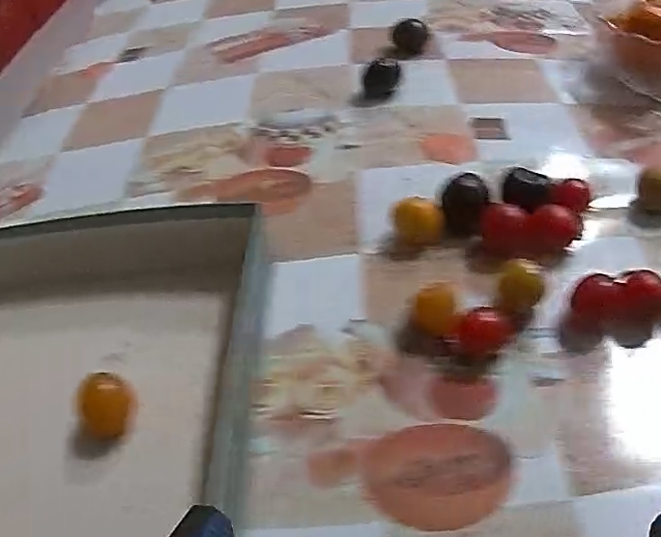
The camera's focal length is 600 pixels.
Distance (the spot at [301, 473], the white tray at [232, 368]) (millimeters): 46
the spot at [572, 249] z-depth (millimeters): 261
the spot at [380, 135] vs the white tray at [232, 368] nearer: white tray at [232, 368]
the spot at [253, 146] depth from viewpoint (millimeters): 343
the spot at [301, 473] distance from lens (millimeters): 201
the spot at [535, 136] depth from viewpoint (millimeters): 326
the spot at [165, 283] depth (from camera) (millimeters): 268
